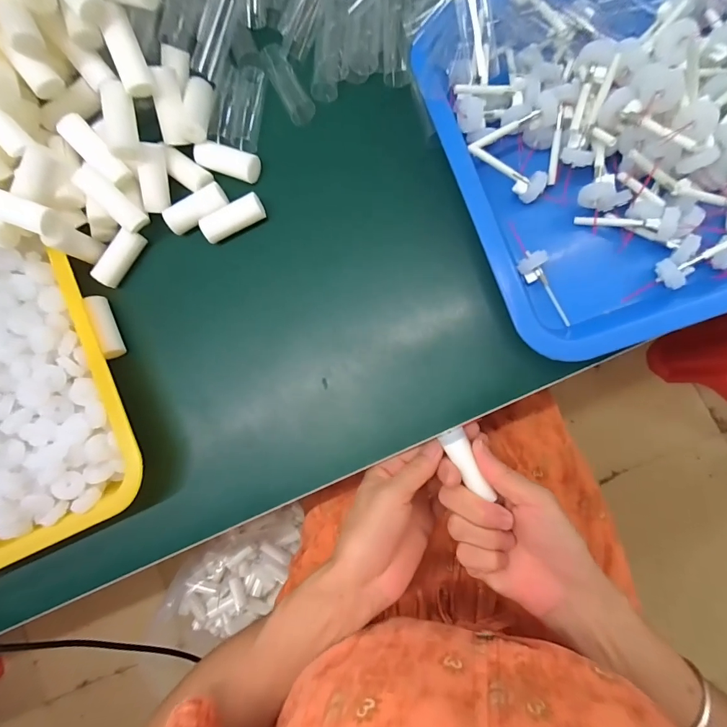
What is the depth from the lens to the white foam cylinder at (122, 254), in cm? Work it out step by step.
Opposite edges: (136, 233), (101, 284)
Physical span across the line of sight ~ 5.2 cm
Apparent span = sqrt((136 - 101)**2 + (284 - 233)**2) = 62 px
Focal length ~ 380 px
Distance from the camera = focal length * physical span / apparent span = 380 * 5.2 / 62 = 31.9 cm
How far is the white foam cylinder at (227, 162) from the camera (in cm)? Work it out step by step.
Opposite edges: (193, 150), (261, 171)
Physical span across the line of sight ~ 5.7 cm
Apparent span = sqrt((261 - 193)**2 + (171 - 150)**2) = 71 px
Distance from the camera = focal length * physical span / apparent span = 380 * 5.7 / 71 = 30.5 cm
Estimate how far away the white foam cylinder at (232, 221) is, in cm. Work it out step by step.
Opposite edges: (203, 235), (261, 203)
Physical span across the line of sight ~ 5.3 cm
Apparent span = sqrt((261 - 203)**2 + (235 - 203)**2) = 66 px
Distance from the camera = focal length * physical span / apparent span = 380 * 5.3 / 66 = 30.5 cm
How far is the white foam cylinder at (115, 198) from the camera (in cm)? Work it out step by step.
Opposite edges: (76, 170), (142, 227)
Physical span across the line of sight ~ 6.8 cm
Apparent span = sqrt((142 - 76)**2 + (227 - 170)**2) = 87 px
Distance from the camera = focal length * physical span / apparent span = 380 * 6.8 / 87 = 29.7 cm
